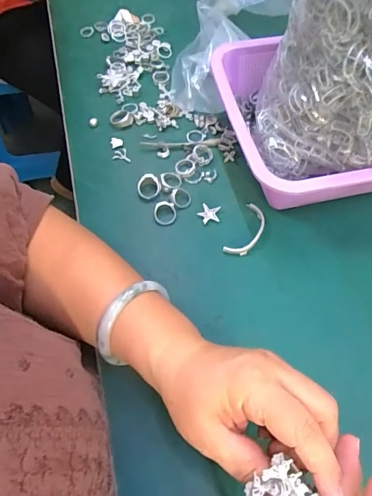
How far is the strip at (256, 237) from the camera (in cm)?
41.7
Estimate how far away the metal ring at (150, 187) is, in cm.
43.8
